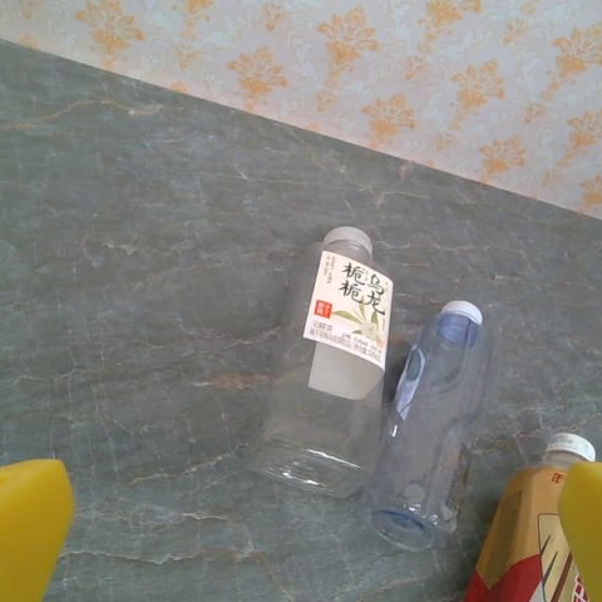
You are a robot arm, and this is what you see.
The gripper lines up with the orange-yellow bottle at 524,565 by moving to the right.
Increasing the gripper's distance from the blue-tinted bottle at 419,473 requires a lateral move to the left.
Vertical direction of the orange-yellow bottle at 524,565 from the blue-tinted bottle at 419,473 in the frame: down
